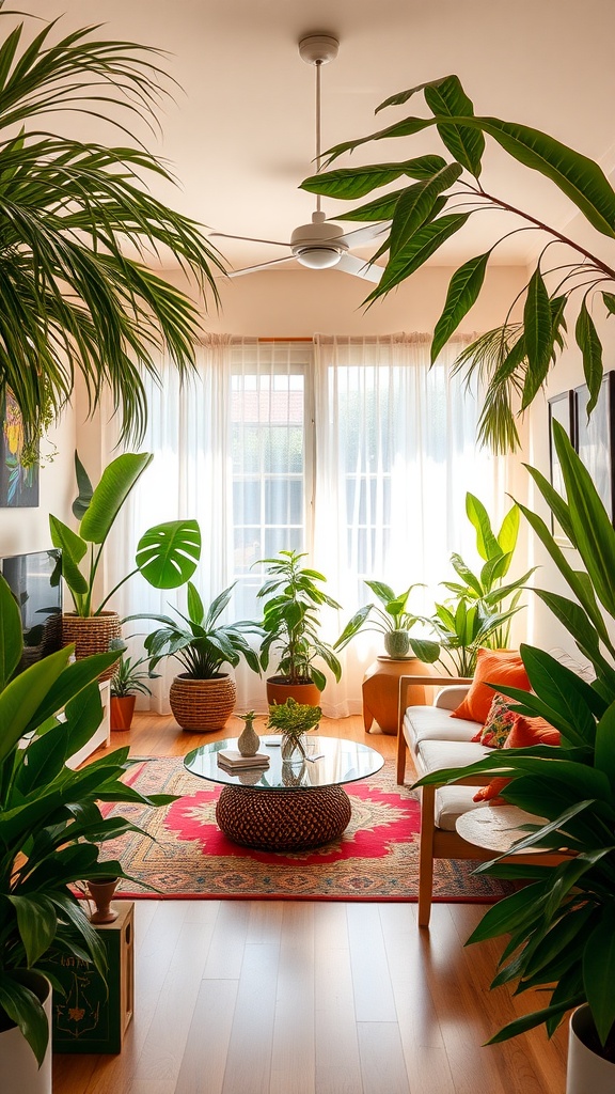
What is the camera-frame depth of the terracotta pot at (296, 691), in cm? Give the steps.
Edges: (266, 691), (320, 691)
Real span across the line of sight ~ 34.0 cm
Apparent span = 320 - 266 = 54 px
Focal length ~ 920 px
Depth = focal length * real span / apparent span = 920 * 34.0 / 54 = 579.3 cm
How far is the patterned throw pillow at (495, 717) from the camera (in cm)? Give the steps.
Edges: (510, 697), (486, 746)
Real span across the line of sight ~ 22.2 cm
Apparent span = sqrt((510 - 486)**2 + (746 - 697)**2) = 55 px
Depth = focal length * real span / apparent span = 920 * 22.2 / 55 = 371.3 cm
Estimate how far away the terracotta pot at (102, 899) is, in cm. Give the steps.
Edges: (102, 880), (102, 924)
Real span across the line of sight ~ 11.2 cm
Apparent span = 924 - 880 = 44 px
Depth = focal length * real span / apparent span = 920 * 11.2 / 44 = 234.2 cm
